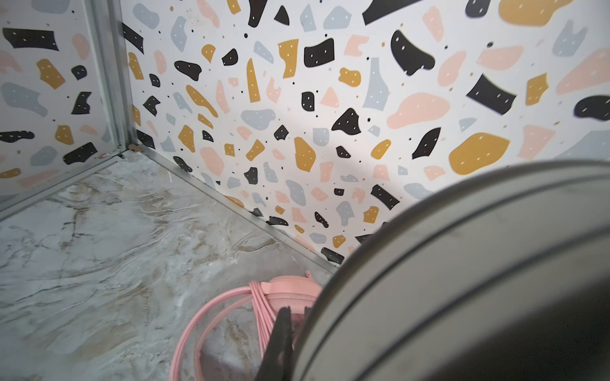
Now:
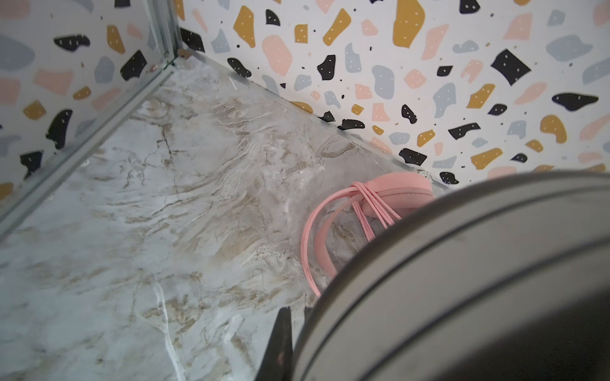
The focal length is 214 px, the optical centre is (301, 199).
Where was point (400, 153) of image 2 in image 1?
[322, 251]
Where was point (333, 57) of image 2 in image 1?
[255, 169]
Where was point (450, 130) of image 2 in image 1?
[356, 237]
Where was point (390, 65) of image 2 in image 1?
[299, 181]
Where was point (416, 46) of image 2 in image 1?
[315, 172]
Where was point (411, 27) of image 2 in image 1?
[308, 159]
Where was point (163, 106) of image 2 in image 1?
[88, 191]
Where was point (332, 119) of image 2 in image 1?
[260, 214]
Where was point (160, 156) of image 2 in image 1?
[60, 238]
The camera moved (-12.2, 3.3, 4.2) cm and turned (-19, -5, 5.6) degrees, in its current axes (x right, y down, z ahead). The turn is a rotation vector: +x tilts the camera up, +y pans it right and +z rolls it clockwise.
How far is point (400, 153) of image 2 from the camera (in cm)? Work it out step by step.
Same point in image 1: (322, 251)
Lens distortion: small
Without the rotation = (322, 251) rotated by (19, 5, -5.6) degrees = (342, 176)
Parallax in x = 342 - 400 = -58 px
Pixels from centre = 342 - 301 = 41 px
Depth = (focal length × move right - pixels from centre × move ahead) / parallax = (214 × (-12.2) - 41 × 4.2) / (-58) = (-2610.8 - 172.2) / (-58) = -2783 / (-58) = 48.0 cm
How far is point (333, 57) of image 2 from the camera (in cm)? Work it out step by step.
Same point in image 1: (255, 169)
Lens distortion: small, but non-square pixels can throw off triangulation
Depth by eye ≈ 35.9 cm
